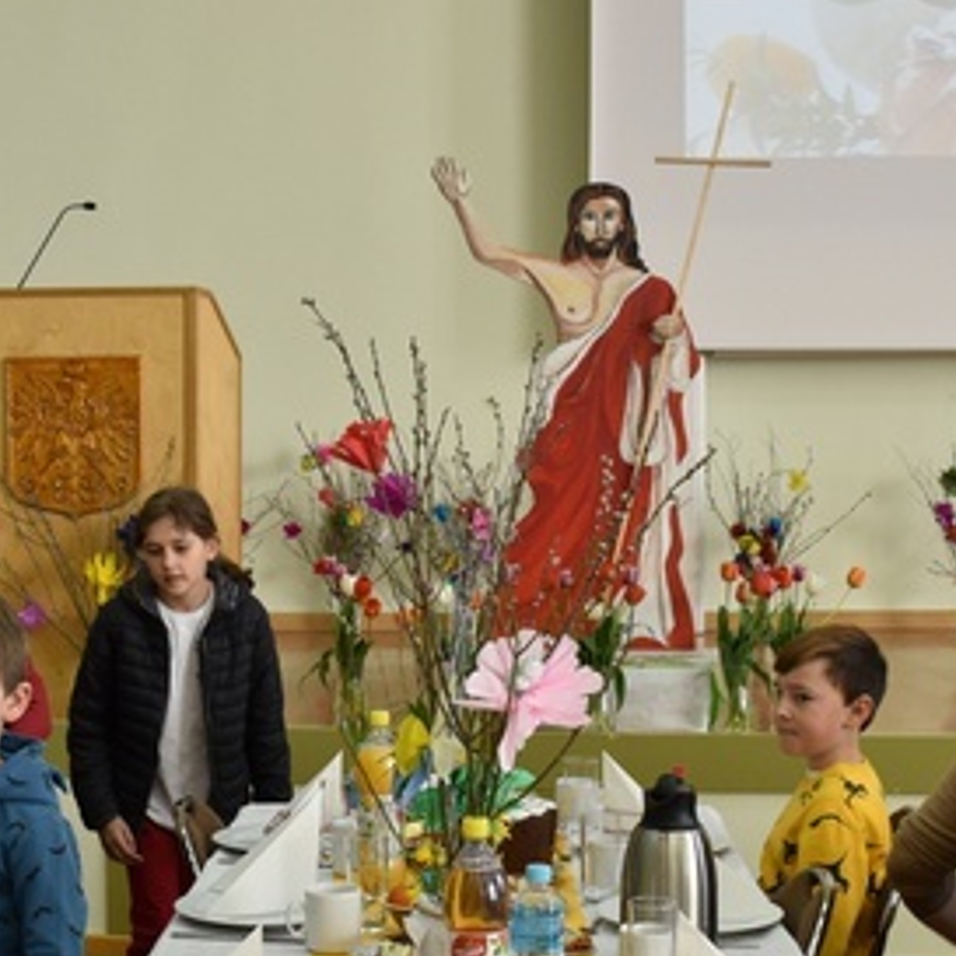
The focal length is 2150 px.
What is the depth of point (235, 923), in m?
3.174
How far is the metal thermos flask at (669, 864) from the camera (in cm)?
297.7
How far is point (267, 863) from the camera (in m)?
3.287
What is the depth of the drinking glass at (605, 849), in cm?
349.6
